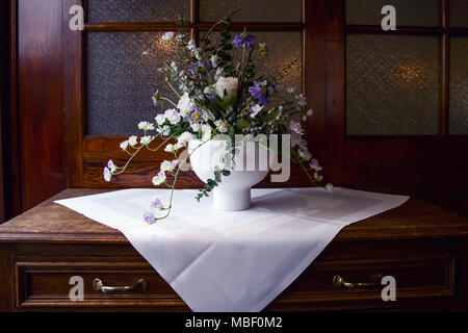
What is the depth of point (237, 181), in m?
0.982
